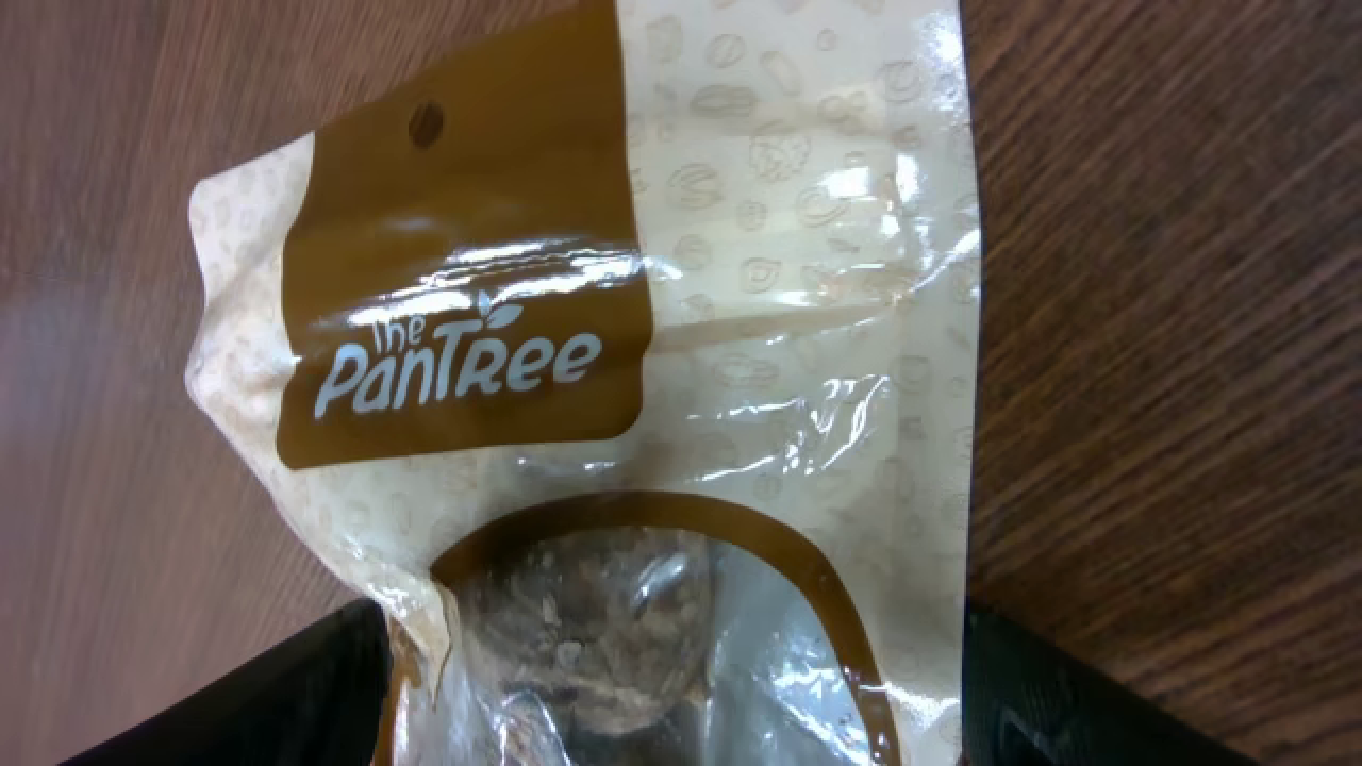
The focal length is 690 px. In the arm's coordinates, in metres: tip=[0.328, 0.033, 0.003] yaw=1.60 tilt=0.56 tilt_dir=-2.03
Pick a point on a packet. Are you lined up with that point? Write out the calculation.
Packet: pixel (579, 375)
Where the gripper would land: (673, 633)
Gap right in the image ≈ -0.013 m
Gap up in the image ≈ 0.035 m
Image right, in the arm's axes = (cos(yaw), sin(yaw)) = (cos(1.60), sin(1.60)) = (-0.029, 1.000)
Image up, in the arm's axes = (-sin(yaw), cos(yaw)) = (-1.000, -0.029)
Move = gap right · image right + gap up · image up = -0.013 · (-0.029, 1.000) + 0.035 · (-1.000, -0.029) = (-0.035, -0.014) m
New position = tip + move = (0.328, 0.033) + (-0.035, -0.014) = (0.293, 0.019) m
Length of the move = √((-0.035)² + (-0.014)²) = 0.038 m
Lined up (within 0.02 m)? 0.038 ≥ 0.02, so no
